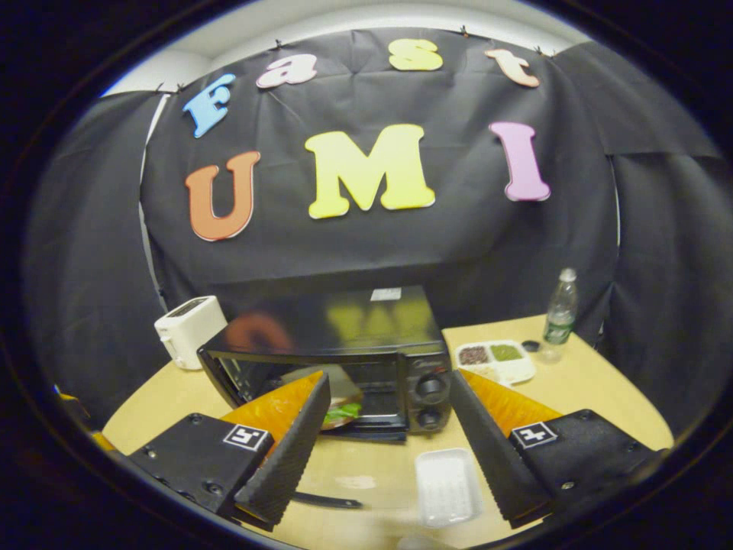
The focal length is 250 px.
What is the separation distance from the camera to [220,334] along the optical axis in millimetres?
336

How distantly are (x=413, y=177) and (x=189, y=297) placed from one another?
875 millimetres

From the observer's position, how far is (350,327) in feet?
1.109

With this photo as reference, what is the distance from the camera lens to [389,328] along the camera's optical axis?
1.060ft

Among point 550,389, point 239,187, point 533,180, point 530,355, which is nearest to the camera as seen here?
point 550,389

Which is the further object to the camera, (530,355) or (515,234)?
(515,234)

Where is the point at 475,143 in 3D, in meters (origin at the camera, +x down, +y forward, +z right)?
(-0.442, 0.560, 0.307)

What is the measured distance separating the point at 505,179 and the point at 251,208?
74.7 centimetres

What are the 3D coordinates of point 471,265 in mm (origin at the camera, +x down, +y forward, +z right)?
(-31, 635, 292)

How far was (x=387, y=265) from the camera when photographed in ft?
2.132

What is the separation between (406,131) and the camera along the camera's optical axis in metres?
0.576

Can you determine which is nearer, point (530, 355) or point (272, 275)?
point (530, 355)

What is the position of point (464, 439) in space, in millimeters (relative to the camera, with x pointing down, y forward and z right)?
(295, 275, 148)

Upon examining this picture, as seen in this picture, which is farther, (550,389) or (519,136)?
(519,136)

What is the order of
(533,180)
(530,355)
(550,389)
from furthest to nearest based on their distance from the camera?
(533,180)
(530,355)
(550,389)

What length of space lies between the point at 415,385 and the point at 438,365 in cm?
4.4

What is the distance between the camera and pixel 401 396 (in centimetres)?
28.5

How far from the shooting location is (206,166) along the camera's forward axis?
0.615 metres

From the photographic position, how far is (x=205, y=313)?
1.863 ft

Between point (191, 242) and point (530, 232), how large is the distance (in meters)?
1.095

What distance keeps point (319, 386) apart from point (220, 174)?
807 millimetres

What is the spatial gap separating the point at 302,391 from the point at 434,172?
65.8 centimetres

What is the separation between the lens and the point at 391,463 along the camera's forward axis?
0.265 m
